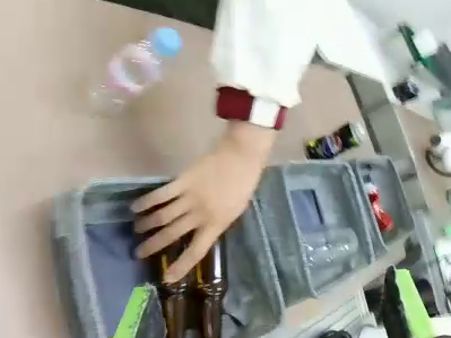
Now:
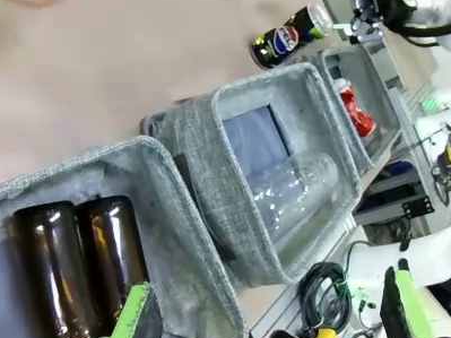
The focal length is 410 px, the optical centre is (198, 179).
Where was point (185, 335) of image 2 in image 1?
[240, 319]
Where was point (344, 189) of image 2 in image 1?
[361, 260]
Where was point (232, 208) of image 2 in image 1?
[284, 239]
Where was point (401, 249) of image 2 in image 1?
hidden
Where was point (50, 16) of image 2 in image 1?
[183, 95]
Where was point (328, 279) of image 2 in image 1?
out of view
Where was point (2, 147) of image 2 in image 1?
[149, 167]
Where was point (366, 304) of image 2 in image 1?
out of view
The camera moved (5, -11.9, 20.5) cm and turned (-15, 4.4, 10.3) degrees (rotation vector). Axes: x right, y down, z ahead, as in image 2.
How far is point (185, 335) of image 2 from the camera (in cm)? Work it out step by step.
In image 1: (240, 319)
Lens distortion: too large to triangulate
Estimated depth ≈ 39.7 cm
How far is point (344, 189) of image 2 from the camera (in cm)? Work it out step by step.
In image 1: (361, 260)
Lens distortion: too large to triangulate
Estimated depth ≈ 61.6 cm
